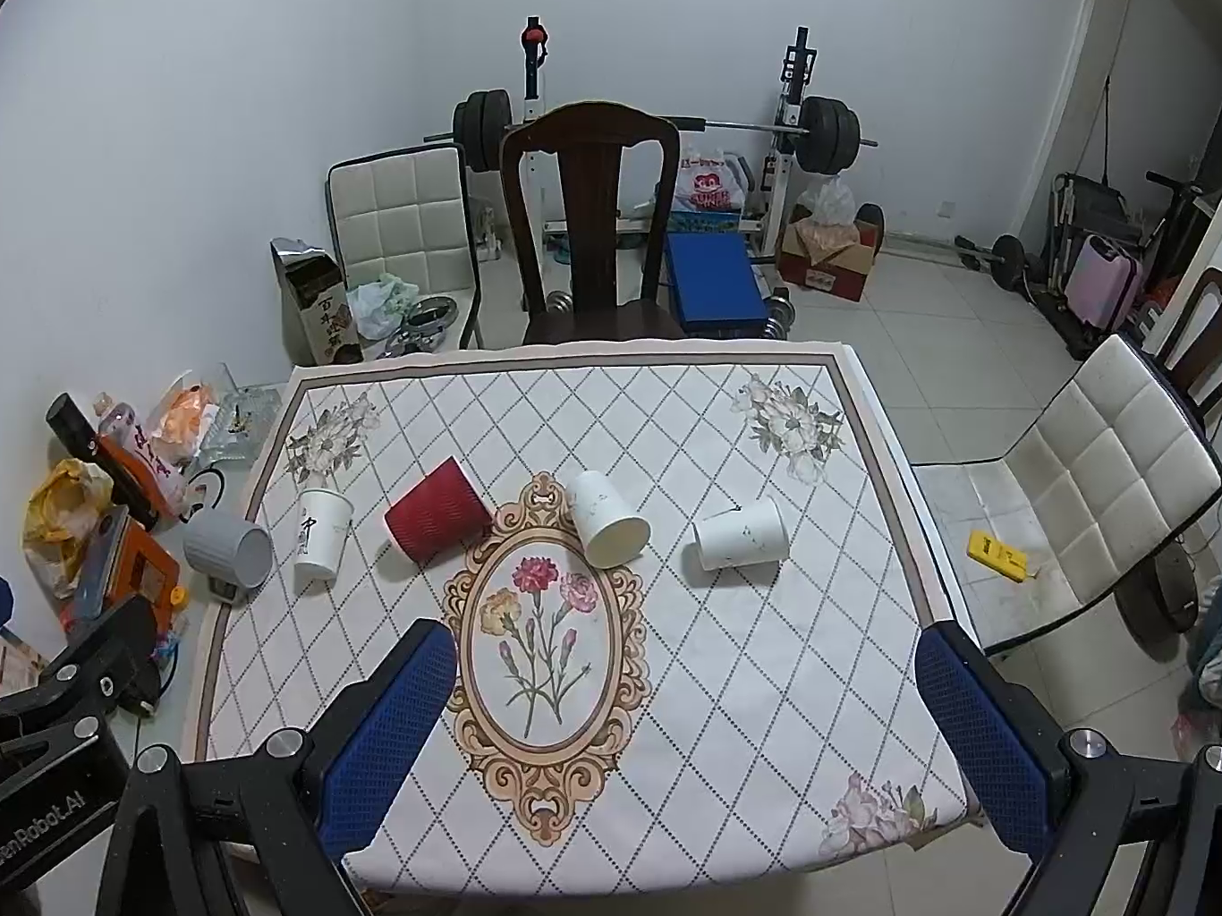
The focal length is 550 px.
Quick check: the white cup at x=612, y=530 wider than 0.03 metres?
Options: No | Yes

Yes

Q: distance between the white cup at x=612, y=530 and the red cup at x=444, y=510?
Options: 0.18 metres | 0.34 metres

0.18 metres

What's the depth of the red cup at x=444, y=510 in this frame?
Options: 0.28 metres | 0.53 metres

0.53 metres

